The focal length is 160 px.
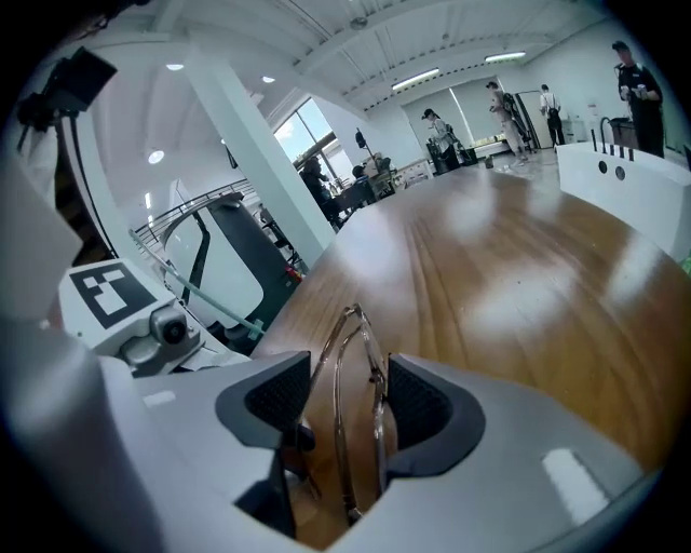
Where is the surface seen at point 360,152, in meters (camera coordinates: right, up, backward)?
(0.406, 4.143, -4.795)

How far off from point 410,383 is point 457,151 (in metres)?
3.765

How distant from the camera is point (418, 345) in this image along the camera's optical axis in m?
0.130

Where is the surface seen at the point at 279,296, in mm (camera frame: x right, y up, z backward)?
(-526, -170, -1180)

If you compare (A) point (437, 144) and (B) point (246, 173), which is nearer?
(B) point (246, 173)

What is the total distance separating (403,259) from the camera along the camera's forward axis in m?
0.249

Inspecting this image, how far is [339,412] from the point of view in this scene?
4.43 inches

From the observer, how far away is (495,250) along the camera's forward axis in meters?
0.160

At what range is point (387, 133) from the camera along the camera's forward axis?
405.9cm

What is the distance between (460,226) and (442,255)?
0.088m

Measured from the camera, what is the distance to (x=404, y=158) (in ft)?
14.320

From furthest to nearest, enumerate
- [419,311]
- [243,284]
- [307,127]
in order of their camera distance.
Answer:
[307,127]
[243,284]
[419,311]

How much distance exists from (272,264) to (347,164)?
5782mm

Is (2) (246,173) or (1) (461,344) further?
(2) (246,173)

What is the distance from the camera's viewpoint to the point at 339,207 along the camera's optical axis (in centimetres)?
143.0

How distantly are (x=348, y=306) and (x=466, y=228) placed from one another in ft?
0.744

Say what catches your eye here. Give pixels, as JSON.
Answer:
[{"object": "white counter", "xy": [627, 174]}]

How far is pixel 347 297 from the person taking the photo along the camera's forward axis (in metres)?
0.243
